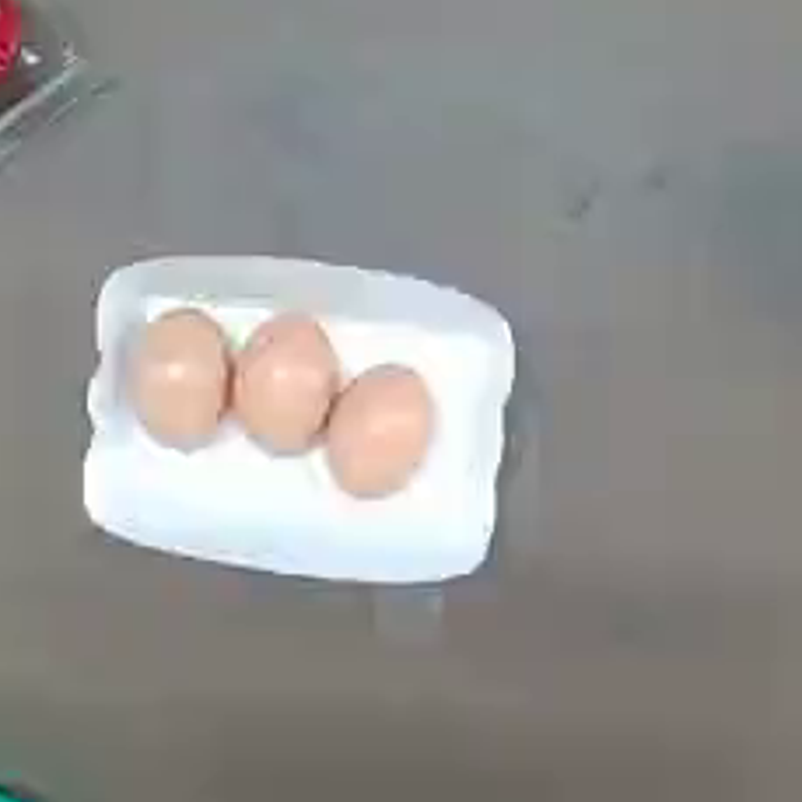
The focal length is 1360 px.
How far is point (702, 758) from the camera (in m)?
0.612
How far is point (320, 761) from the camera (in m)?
0.613
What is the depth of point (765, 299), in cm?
57.6
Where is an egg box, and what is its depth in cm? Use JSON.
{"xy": [225, 502], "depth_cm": 57.6}
